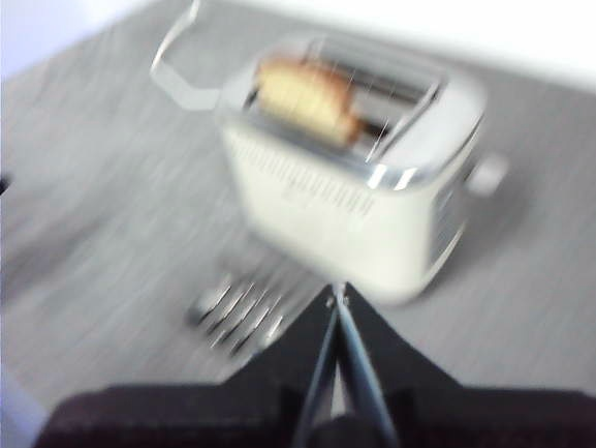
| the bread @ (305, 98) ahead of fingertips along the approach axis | 31.1 cm |
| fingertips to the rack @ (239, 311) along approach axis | 32.7 cm |
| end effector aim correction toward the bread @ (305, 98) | 3.0 cm left and 1.1 cm up |
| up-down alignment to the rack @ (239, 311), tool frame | 21.9 cm down |
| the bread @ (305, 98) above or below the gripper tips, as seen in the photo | above |
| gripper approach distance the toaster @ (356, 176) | 26.3 cm |
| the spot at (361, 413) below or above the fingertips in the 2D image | below |
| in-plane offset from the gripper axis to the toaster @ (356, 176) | 1.5 cm right and 4.5 cm down |
